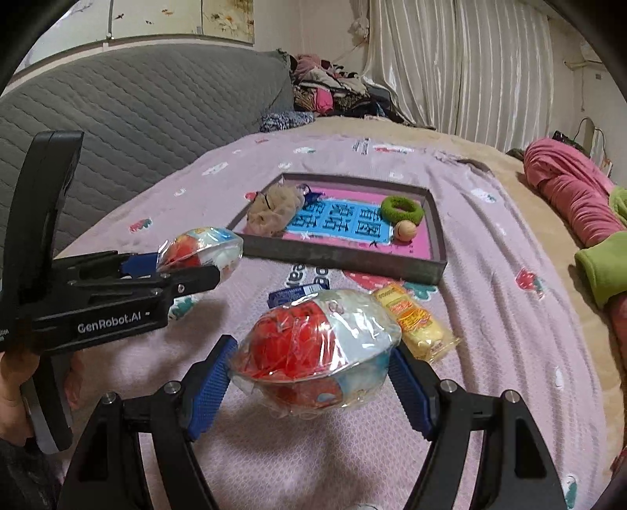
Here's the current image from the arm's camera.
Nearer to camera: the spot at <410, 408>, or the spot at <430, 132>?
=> spot at <410, 408>
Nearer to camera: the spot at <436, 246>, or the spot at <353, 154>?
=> spot at <436, 246>
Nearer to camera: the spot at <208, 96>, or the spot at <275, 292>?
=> spot at <275, 292>
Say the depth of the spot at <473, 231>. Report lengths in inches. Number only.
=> 13.6
